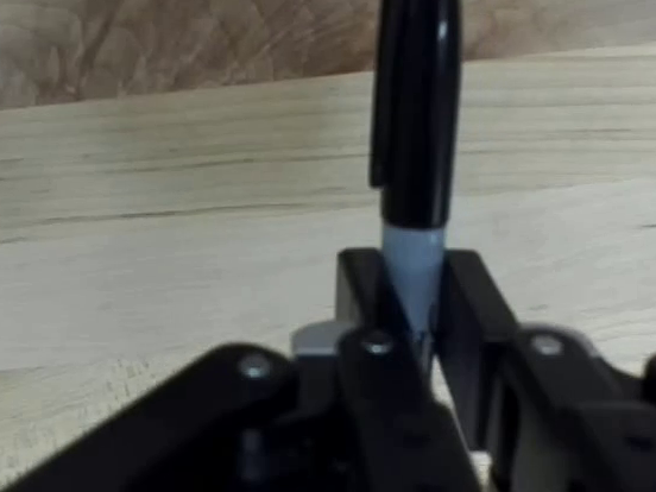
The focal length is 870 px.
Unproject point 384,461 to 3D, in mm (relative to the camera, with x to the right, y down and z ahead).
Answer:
(6, 23, 95)

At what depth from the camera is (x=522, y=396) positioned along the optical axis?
125 mm

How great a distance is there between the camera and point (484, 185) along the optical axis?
0.283m

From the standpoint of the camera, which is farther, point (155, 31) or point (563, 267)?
point (563, 267)

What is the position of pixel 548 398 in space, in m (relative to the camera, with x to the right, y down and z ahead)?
(0.029, 0.020, 0.118)

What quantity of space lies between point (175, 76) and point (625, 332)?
16.8 centimetres

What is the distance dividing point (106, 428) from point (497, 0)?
20.9cm

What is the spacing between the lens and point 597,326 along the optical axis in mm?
295

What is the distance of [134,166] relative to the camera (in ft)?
0.891

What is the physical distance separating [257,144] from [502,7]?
8.6 centimetres

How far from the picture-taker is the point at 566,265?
29.0 cm

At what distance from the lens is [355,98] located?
0.273m

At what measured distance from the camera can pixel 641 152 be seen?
0.936 ft

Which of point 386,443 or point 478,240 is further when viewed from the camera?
point 478,240

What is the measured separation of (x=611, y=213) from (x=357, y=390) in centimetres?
19.7

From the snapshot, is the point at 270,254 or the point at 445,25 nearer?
the point at 445,25

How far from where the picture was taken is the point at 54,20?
260mm
